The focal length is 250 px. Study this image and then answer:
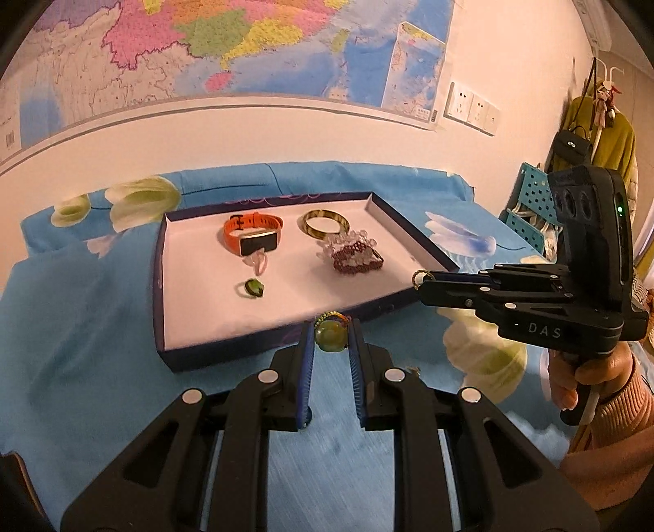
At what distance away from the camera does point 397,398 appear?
0.071 metres

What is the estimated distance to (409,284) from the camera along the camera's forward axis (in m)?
0.271

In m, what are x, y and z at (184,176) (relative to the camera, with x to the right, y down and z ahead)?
(-0.208, -0.124, 0.304)

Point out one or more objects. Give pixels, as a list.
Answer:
- gold beaded band (330, 332)
- pink knit sleeve (619, 415)

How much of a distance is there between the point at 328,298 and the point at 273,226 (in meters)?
0.119

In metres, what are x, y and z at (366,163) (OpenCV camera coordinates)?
(0.071, -0.191, 0.450)

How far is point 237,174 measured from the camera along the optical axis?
1.114ft

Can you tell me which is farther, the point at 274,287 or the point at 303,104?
the point at 303,104

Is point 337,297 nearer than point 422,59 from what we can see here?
Yes

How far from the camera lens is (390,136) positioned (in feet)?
1.422

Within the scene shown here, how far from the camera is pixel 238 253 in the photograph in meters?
0.250

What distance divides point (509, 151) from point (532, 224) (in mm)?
337

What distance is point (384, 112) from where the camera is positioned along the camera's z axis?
0.393 metres

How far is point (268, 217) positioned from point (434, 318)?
0.718 feet

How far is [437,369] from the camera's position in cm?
19.2

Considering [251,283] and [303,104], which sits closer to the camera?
[251,283]

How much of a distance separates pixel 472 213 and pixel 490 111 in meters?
0.322

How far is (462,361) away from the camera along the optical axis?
0.656 feet
